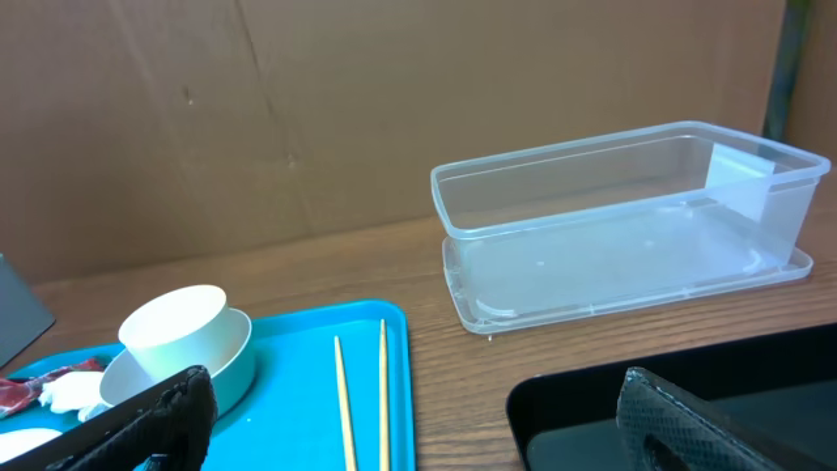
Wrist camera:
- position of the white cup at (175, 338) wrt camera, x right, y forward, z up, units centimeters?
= (-17.1, 30.2, -7.5)
